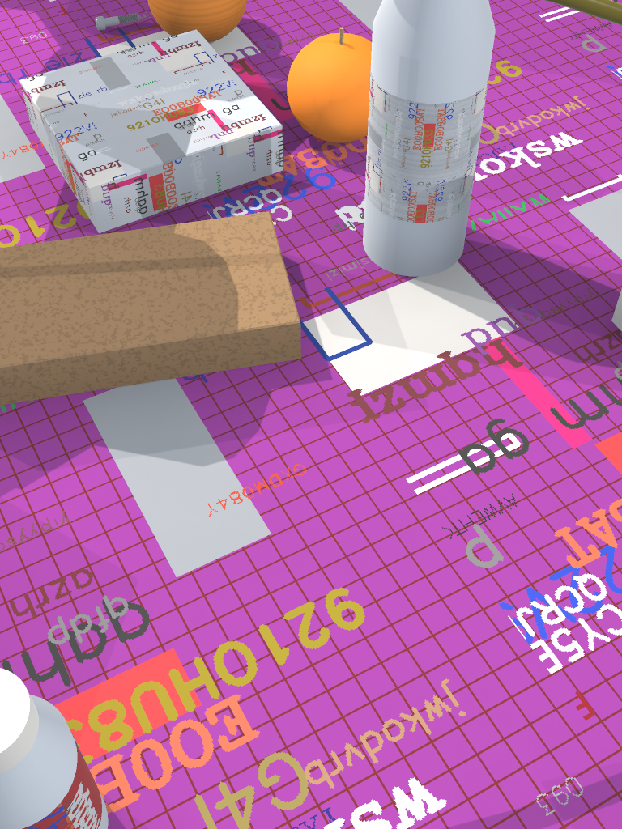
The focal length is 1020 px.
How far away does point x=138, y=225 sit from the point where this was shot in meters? roughly 0.619 m
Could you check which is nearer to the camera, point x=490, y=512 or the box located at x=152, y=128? point x=490, y=512
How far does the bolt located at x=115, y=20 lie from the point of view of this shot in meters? roughly 0.755 m
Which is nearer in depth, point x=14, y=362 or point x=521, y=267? point x=14, y=362
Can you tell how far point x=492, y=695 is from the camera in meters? roughly 0.429 m
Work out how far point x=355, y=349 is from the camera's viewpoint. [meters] roughly 0.554 m
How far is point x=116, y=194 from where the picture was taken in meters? roughly 0.600 m
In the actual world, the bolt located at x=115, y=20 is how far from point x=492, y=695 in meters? roughly 0.568 m
